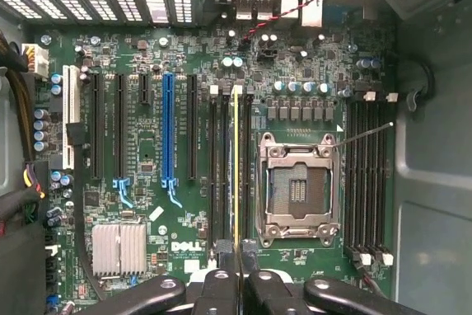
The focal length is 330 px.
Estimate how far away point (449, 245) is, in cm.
23.8
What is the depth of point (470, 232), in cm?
21.9
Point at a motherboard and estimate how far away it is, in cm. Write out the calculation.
Pixel: (215, 129)
Opposite edges: (49, 165), (392, 149)
Apparent size = √((392 - 49)² + (165 - 149)²) = 343 px
Actual size ≈ 30.7 cm
Distance from the camera = focal length · actual size / apparent size = 330 · 30.7 / 343 = 29.5 cm
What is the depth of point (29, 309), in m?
0.232
